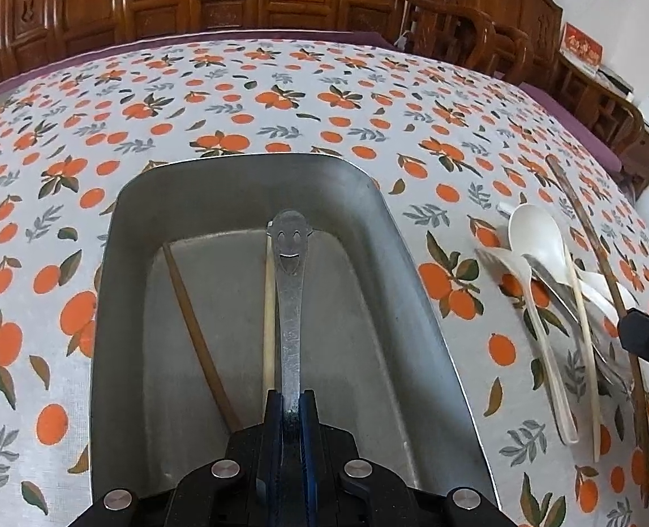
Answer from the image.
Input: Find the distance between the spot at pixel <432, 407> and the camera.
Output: The camera is 12.5 cm from the spot at pixel <432, 407>.
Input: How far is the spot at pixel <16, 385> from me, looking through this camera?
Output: It's roughly 12.0 cm from the lens.
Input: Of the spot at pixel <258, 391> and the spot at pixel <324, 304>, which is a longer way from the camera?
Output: The spot at pixel <324, 304> is farther.
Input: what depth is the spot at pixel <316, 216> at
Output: I'd say 20.5 cm.
